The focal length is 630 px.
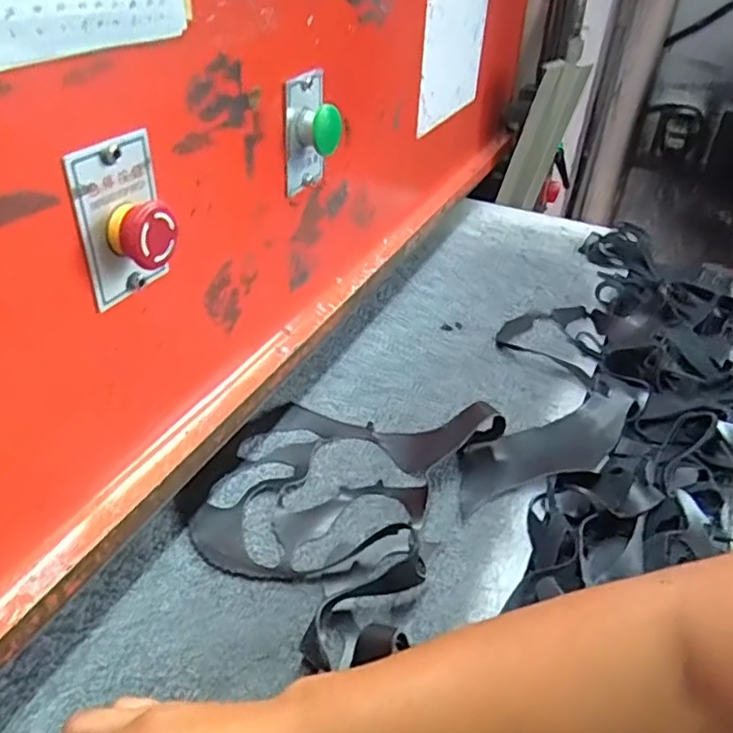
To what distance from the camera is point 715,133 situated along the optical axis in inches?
75.16

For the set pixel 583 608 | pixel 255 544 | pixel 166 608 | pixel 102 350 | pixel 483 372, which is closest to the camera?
pixel 583 608

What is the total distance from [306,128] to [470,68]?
44.4cm

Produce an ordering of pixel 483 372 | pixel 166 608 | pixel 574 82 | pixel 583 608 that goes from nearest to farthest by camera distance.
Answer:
1. pixel 583 608
2. pixel 166 608
3. pixel 483 372
4. pixel 574 82

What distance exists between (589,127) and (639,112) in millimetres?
199

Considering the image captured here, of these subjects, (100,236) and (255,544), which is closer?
(100,236)

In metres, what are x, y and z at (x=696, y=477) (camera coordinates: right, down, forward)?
(0.281, 0.094, 0.541)

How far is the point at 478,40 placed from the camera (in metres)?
0.847

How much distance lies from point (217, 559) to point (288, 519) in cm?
6.3

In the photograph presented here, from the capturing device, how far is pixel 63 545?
1.239 feet

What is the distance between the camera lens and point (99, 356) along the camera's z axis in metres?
0.373

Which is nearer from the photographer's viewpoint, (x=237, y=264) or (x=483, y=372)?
(x=237, y=264)

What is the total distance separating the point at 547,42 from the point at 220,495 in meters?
0.942

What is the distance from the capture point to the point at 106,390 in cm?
38.5

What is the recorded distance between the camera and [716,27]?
190.8cm

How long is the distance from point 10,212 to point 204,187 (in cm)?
14.3

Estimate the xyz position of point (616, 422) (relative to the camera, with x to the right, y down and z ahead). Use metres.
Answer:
(0.236, 0.053, 0.597)

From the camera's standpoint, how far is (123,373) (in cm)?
39.7

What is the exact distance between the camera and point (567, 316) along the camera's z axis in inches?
30.19

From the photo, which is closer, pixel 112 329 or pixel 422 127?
pixel 112 329

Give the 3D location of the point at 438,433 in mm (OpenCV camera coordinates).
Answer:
(65, 60, 568)

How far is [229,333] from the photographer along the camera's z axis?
1.626 ft

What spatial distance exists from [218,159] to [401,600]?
0.326m
